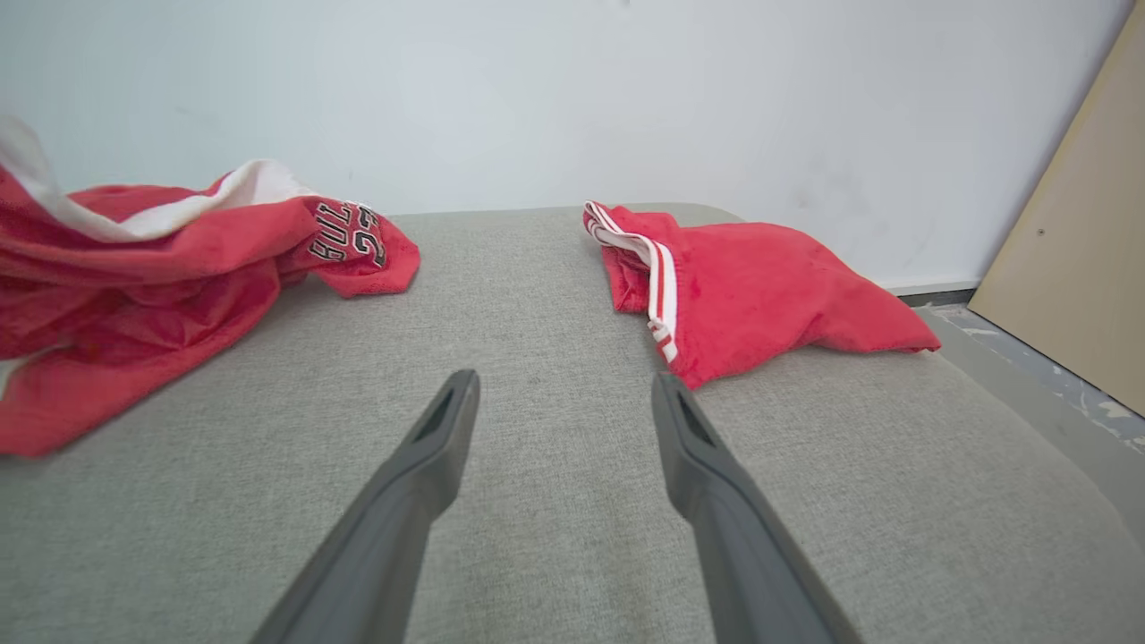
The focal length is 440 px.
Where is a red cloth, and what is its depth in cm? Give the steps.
Position in the image: (745, 292)
Edges: (612, 291), (930, 330)
Apparent size = √((930 - 612)² + (330 - 291)²) = 320 px
True size ≈ 20.7 cm
Distance = focal length × true size / apparent size = 440 × 20.7 / 320 = 28.5 cm
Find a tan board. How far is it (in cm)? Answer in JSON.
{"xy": [1059, 293], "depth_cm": 84.4}
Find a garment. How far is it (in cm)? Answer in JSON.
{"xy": [148, 266], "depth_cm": 19.5}
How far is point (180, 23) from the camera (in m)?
0.476
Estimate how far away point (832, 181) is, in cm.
77.2
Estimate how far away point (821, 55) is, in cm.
64.6
